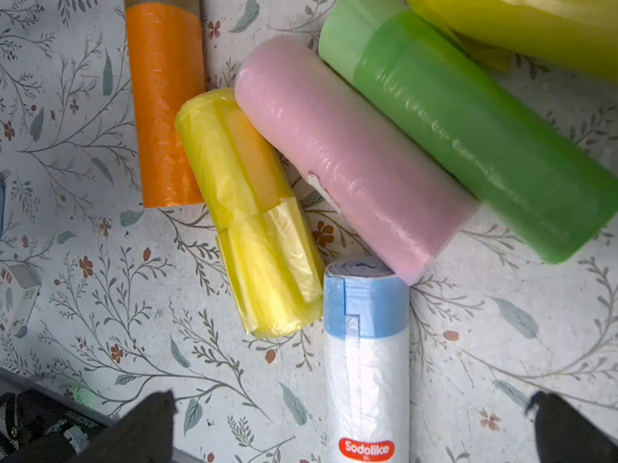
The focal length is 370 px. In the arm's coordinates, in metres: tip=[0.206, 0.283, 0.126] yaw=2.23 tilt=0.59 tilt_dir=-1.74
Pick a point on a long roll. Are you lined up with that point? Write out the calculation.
Long roll: at (367, 395)
Where the gripper would land: (449, 295)
Gap right in the picture ≈ -0.032 m
Gap up in the picture ≈ -0.042 m
Picture right, in the arm's axes = (cos(yaw), sin(yaw)) = (cos(2.23), sin(2.23)) = (-0.612, 0.790)
Picture up, in the arm's axes = (-sin(yaw), cos(yaw)) = (-0.790, -0.612)
Move = gap right × picture right + gap up × picture up = -0.032 × (-0.612, 0.790) + (-0.042) × (-0.790, -0.612) = (0.053, 0.000) m
New position = tip + move = (0.206, 0.283) + (0.053, 0.000) = (0.259, 0.283) m
Distance to move = √(0.053² + 0.000²) = 0.053 m
Lined up (within 0.02 m)? 0.053 ≥ 0.02, so no
